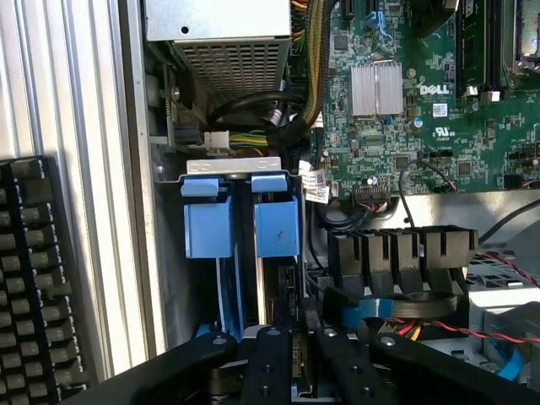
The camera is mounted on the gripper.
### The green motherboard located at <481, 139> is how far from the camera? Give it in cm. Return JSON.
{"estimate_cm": 29.9}

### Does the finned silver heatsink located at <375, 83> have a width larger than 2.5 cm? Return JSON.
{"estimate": true}

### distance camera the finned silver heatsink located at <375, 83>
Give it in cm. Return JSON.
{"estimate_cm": 28.3}

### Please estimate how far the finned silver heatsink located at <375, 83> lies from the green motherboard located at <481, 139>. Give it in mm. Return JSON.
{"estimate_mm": 112}

